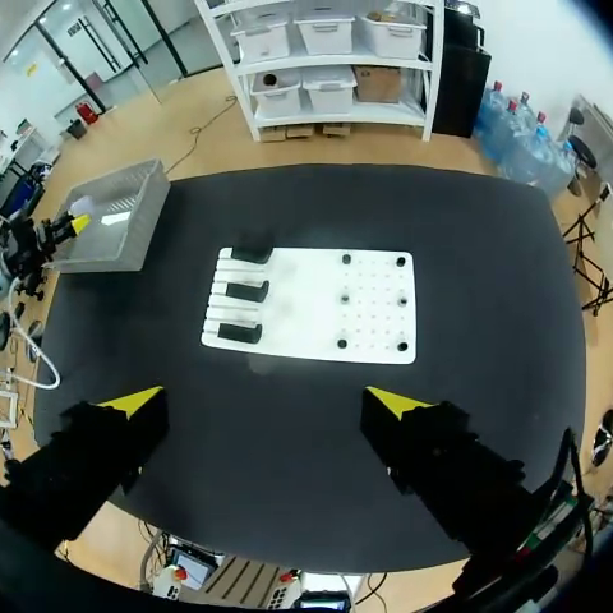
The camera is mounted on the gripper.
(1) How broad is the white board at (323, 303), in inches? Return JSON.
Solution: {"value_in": 6.1}
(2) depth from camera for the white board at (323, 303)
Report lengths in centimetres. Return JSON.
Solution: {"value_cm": 36.0}
